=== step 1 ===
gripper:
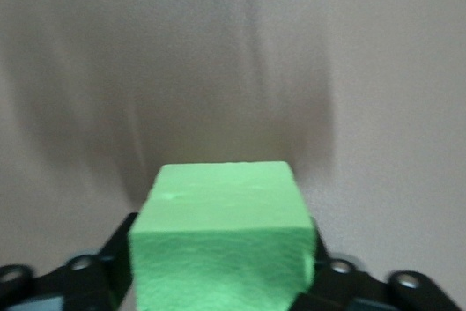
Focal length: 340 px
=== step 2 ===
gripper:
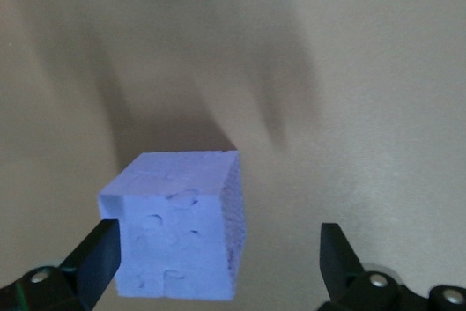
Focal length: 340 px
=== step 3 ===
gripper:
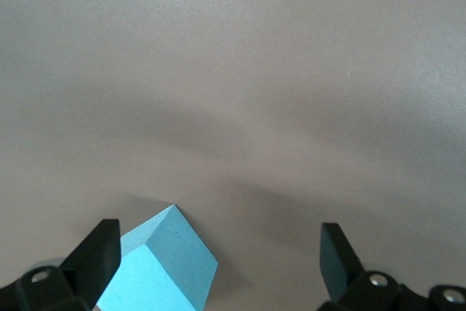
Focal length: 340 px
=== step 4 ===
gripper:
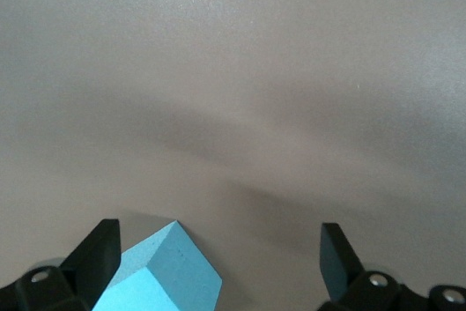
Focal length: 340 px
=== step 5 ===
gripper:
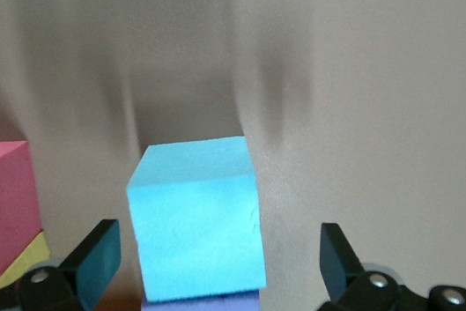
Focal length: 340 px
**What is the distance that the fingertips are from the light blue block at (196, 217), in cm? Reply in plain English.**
It's 3.0 cm.

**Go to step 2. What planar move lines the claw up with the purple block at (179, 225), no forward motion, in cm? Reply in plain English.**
It needs 2.0 cm to the left and 0.8 cm up.

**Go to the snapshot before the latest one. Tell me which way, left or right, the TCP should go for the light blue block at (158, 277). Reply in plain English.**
Left, that's it.

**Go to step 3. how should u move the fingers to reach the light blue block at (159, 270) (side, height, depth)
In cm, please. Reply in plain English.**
Approximately 4.3 cm to the left, 4.4 cm down and 4.9 cm forward.

